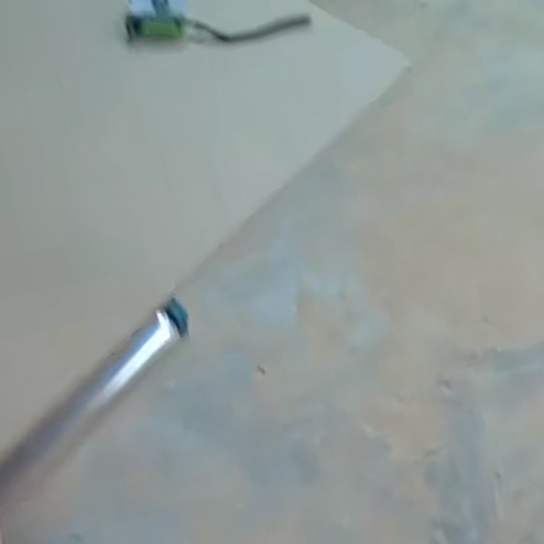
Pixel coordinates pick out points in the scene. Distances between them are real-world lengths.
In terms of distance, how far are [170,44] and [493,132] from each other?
4.378ft

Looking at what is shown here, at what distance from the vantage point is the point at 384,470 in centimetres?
140.3

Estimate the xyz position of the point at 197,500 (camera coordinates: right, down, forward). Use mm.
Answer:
(-140, 429, 1378)

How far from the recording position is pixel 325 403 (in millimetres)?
1472

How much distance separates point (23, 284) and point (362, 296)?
927 millimetres

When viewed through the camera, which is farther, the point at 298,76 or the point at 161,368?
the point at 161,368

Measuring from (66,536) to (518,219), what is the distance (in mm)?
1198

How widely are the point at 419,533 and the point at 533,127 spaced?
44.86 inches

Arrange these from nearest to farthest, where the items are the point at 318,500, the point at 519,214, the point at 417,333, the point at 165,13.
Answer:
1. the point at 165,13
2. the point at 318,500
3. the point at 417,333
4. the point at 519,214

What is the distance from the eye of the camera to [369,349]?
1529 millimetres

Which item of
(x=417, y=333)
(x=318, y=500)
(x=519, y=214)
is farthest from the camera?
(x=519, y=214)

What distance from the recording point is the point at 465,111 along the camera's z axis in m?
1.97

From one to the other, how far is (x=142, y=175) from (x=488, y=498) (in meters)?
0.96

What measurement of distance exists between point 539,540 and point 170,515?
685 mm

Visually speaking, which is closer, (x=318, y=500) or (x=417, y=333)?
(x=318, y=500)

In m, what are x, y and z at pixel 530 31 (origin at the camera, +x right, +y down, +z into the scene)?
(0.854, -0.796, 2.454)

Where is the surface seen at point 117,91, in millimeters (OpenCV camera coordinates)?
(-169, -197, 799)

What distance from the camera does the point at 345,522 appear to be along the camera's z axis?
1.35 meters

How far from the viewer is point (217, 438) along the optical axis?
1420 millimetres

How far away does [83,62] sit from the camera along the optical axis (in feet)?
2.59

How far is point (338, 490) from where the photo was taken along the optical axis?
137.7 cm

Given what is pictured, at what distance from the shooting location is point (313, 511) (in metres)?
1.36
